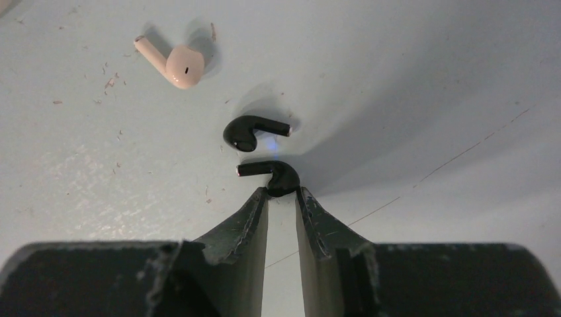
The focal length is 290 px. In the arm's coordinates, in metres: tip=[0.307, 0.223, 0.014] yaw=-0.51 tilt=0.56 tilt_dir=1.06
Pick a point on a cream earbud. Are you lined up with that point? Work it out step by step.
Cream earbud: at (175, 63)
Spot straight below the gripper: (281, 192)
Offset right in the picture ~ -0.043 m
Offset up in the picture ~ 0.064 m
Picture right, in the arm's axes = (cos(yaw), sin(yaw)) = (cos(-0.51), sin(-0.51)) = (0.873, -0.488)
Picture up, in the arm's axes = (-sin(yaw), cos(yaw)) = (0.488, 0.873)
Move = offset right * picture right + offset up * picture up = -0.043 * (0.873, -0.488) + 0.064 * (0.488, 0.873) = (-0.006, 0.077) m
New position = tip + move = (0.307, 0.223) + (-0.006, 0.077) = (0.301, 0.300) m
Length of the move = sqrt((-0.006)**2 + 0.077**2) = 0.077 m
Lined up (within 0.02 m)? 0.077 >= 0.02, so no
